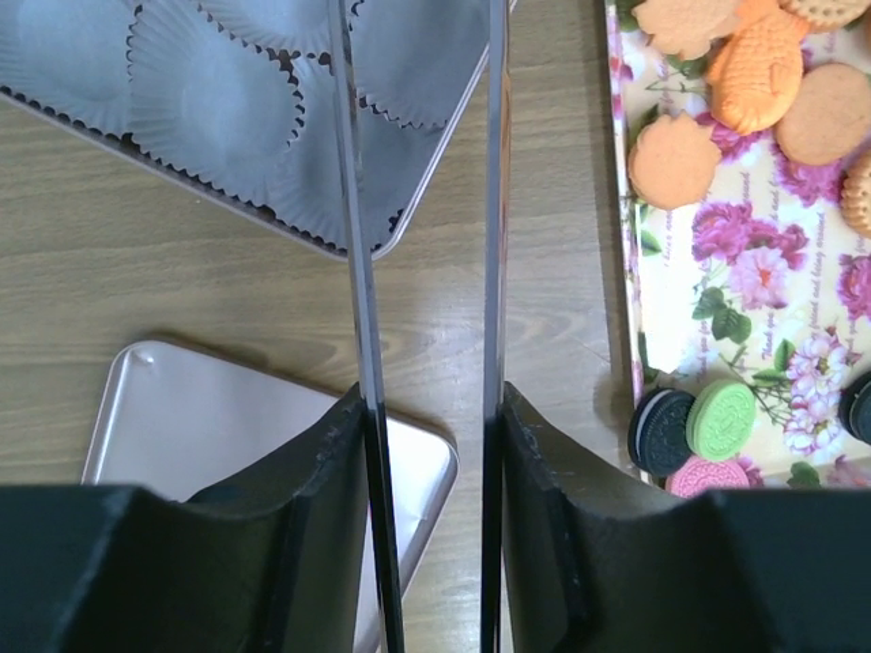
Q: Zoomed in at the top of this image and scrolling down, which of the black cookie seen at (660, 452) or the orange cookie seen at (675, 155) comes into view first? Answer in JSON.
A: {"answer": "the orange cookie"}
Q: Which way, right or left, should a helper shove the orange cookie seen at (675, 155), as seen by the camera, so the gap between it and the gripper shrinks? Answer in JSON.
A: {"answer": "left"}
